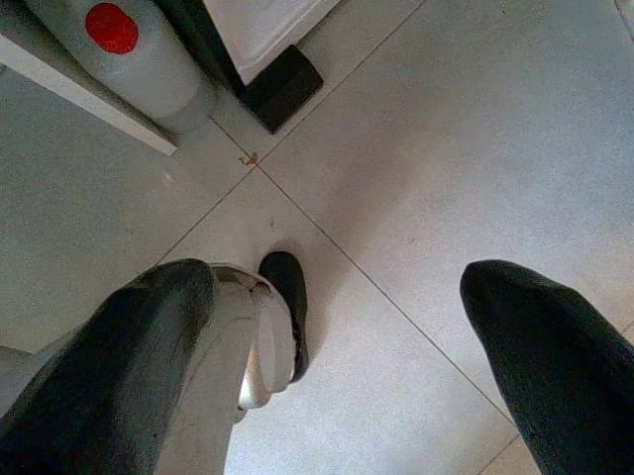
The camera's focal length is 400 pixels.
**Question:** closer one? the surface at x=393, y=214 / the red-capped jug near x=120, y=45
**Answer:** red-capped jug near x=120, y=45

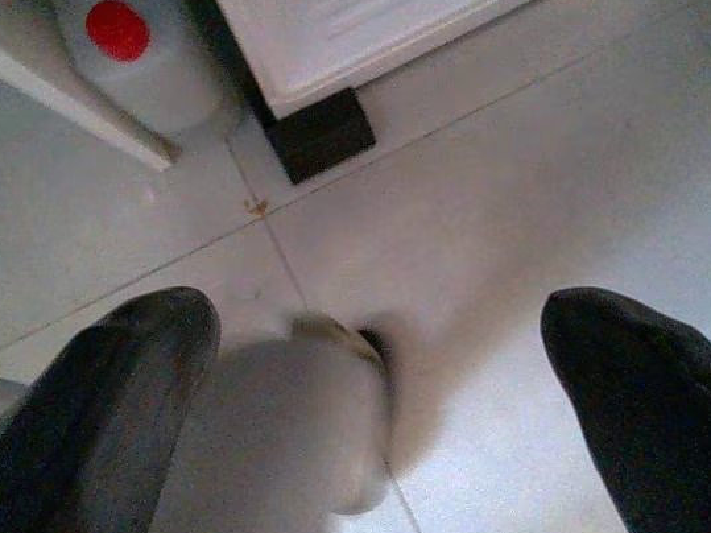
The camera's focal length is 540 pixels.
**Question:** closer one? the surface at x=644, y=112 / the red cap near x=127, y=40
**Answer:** red cap near x=127, y=40

